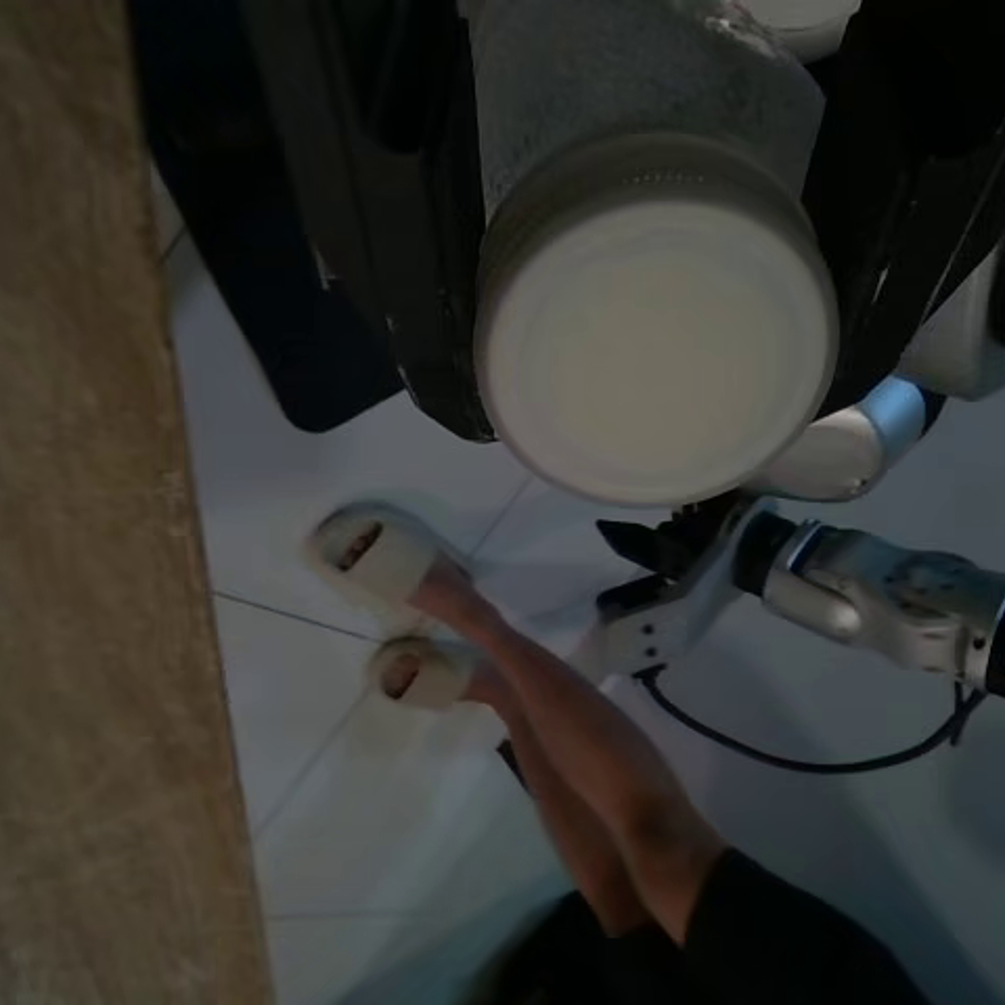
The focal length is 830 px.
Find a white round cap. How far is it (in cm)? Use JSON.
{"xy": [658, 344], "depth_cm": 7.7}
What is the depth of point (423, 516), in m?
1.073
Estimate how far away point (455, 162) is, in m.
0.067
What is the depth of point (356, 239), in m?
0.069
